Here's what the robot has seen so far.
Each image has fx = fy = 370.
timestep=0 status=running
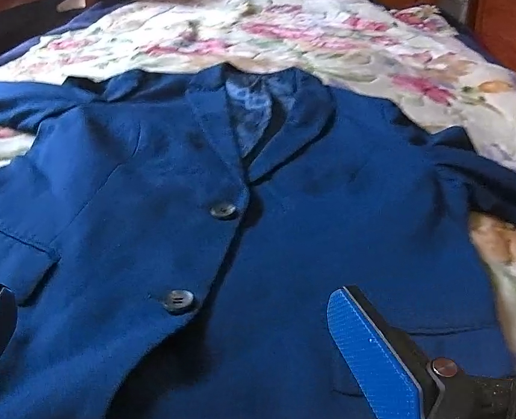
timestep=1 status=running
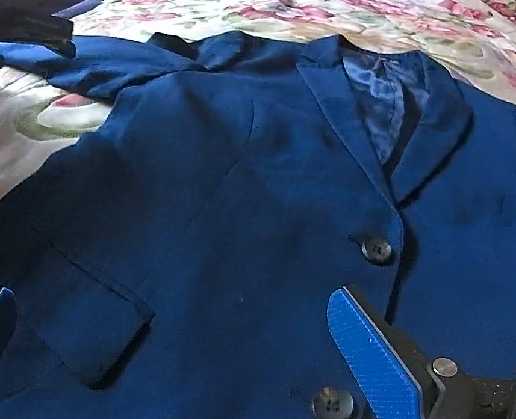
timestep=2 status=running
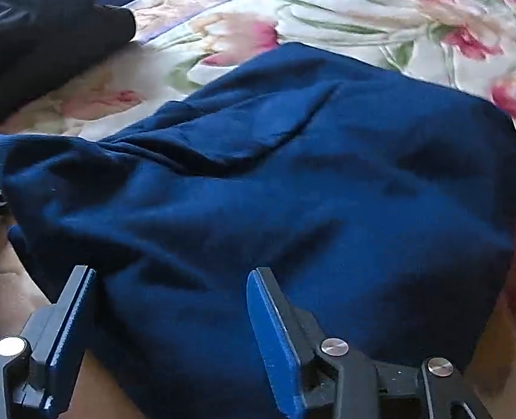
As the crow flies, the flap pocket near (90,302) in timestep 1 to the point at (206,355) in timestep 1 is 5.9 cm.
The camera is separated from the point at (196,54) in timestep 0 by 70.5 cm.
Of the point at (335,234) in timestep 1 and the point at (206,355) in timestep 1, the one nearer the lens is the point at (206,355) in timestep 1.
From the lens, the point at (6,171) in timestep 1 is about 24.1 cm away.
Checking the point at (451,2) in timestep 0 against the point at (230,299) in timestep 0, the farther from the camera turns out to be the point at (451,2) in timestep 0.
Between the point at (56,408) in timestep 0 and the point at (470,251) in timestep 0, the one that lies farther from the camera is the point at (470,251) in timestep 0.
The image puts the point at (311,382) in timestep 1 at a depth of 14.5 cm.
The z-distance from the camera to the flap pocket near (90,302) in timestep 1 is 16.2 cm.
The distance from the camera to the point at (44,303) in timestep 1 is 15.7 cm.
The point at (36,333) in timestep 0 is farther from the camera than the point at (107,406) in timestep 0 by 3.3 cm.
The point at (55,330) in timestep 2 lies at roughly 7.6 cm from the camera.
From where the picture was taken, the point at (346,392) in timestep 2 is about 6.8 cm away.
